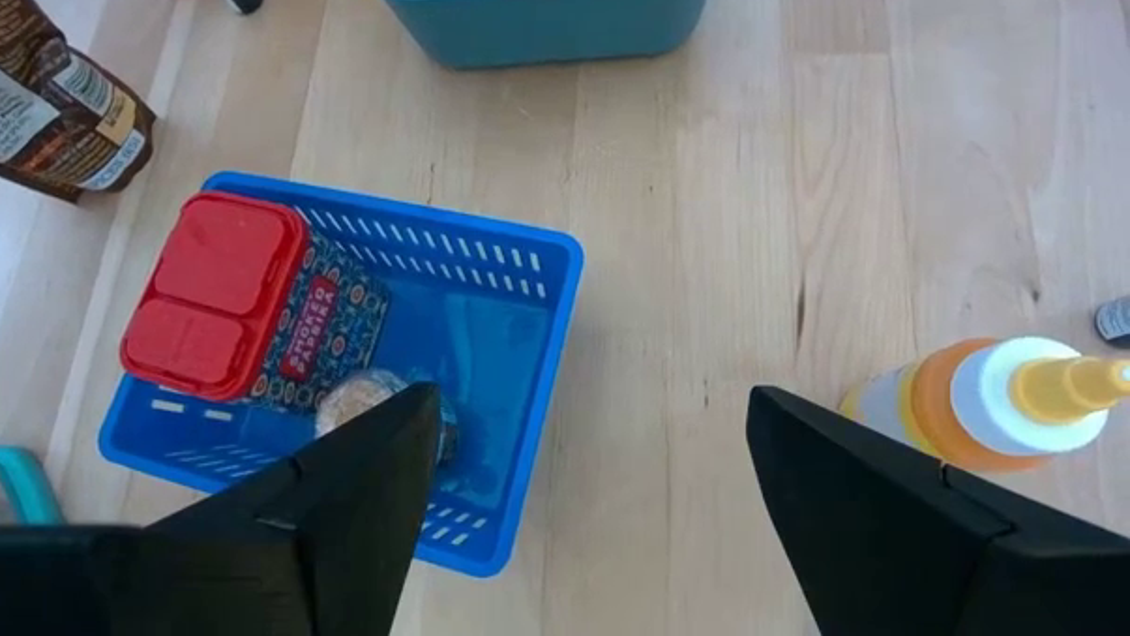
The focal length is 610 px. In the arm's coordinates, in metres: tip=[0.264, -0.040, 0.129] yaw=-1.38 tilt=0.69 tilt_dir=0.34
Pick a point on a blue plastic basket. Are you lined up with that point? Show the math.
Blue plastic basket: at (478, 272)
Where the gripper would land if lowered straight down: (605, 467)
Gap right in the picture ≈ -0.049 m
Gap up in the picture ≈ 0.076 m
Picture right, in the arm's axes = (cos(yaw), sin(yaw)) = (cos(-1.38), sin(-1.38)) = (0.190, -0.982)
Picture up, in the arm's axes = (-sin(yaw), cos(yaw)) = (0.982, 0.190)
Move = gap right · picture right + gap up · picture up = -0.049 · (0.190, -0.982) + 0.076 · (0.982, 0.190) = (0.065, 0.063) m
New position = tip + move = (0.264, -0.040) + (0.065, 0.063) = (0.329, 0.023) m
Length of the move = √(0.065² + 0.063²) = 0.091 m
Lined up (within 0.02 m)? 0.091 ≥ 0.02, so no
